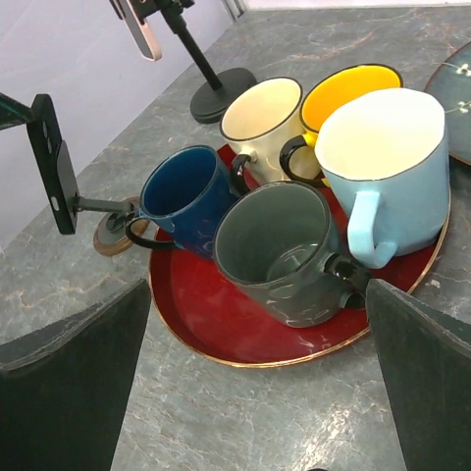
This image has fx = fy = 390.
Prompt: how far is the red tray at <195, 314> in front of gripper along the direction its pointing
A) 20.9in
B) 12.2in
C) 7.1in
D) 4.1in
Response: D

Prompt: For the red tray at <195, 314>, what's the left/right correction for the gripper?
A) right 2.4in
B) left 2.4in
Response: B

